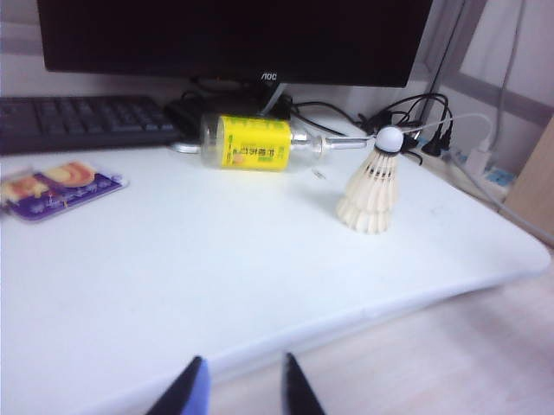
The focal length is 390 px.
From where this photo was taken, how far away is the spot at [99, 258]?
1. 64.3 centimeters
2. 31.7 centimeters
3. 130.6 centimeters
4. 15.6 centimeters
2.
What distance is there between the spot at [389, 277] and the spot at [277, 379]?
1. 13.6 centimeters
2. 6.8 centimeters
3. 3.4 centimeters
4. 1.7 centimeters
1.
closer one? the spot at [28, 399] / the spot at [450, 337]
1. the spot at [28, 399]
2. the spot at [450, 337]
1.
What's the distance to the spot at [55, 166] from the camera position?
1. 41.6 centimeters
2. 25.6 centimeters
1.
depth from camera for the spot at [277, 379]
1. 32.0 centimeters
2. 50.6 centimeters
1.
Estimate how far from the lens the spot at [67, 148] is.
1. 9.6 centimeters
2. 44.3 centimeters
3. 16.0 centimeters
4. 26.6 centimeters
2.
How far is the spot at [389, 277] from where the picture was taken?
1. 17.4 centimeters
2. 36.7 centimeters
2.
